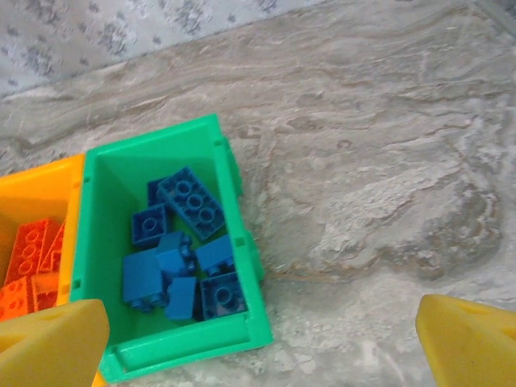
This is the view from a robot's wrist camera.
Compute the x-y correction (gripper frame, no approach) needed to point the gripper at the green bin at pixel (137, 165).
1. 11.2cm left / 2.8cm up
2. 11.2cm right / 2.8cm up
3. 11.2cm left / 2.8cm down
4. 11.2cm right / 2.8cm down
3
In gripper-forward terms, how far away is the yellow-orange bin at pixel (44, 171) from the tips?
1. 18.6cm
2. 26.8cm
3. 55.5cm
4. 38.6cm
1
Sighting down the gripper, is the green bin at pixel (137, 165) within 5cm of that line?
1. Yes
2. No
2
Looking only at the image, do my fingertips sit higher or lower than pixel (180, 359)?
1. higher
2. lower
1
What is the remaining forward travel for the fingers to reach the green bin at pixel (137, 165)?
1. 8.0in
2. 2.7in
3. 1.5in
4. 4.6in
1
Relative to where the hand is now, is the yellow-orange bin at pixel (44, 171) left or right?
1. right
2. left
2
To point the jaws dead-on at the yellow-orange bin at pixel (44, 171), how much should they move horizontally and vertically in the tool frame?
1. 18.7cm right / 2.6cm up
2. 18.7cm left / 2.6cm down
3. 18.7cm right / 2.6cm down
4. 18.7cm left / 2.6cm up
2
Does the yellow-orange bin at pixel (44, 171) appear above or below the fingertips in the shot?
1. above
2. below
1
